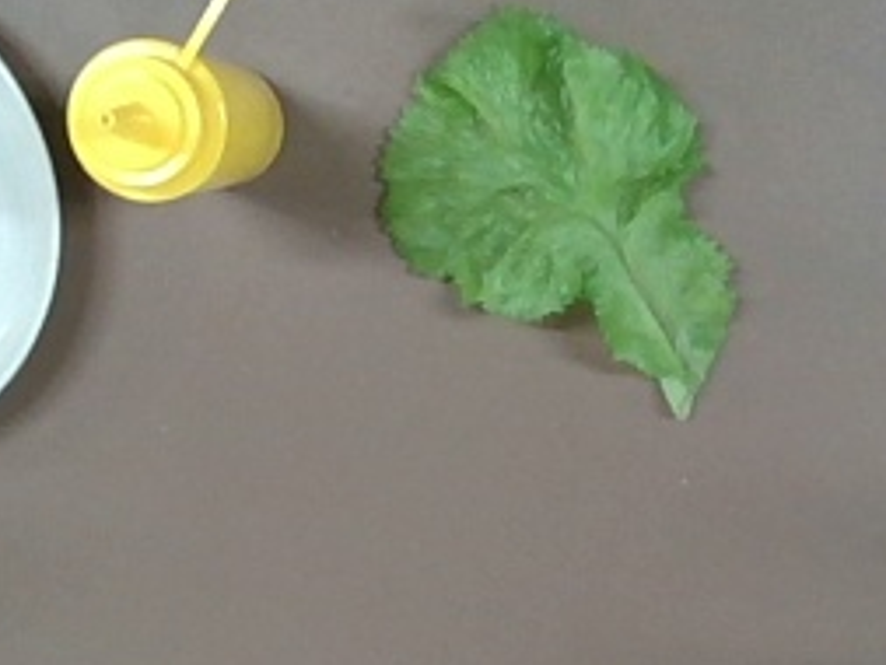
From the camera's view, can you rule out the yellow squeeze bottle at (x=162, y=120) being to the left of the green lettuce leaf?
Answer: no
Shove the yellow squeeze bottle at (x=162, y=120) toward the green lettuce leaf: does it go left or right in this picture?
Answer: right
